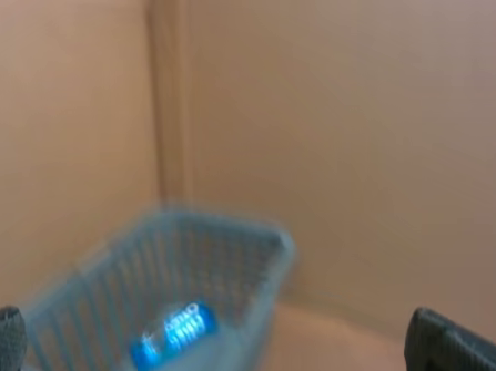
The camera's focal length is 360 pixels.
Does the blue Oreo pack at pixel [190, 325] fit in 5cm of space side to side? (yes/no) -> No.
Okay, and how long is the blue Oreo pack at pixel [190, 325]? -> Around 18.7cm.
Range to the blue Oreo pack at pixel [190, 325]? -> Around 74.1cm.
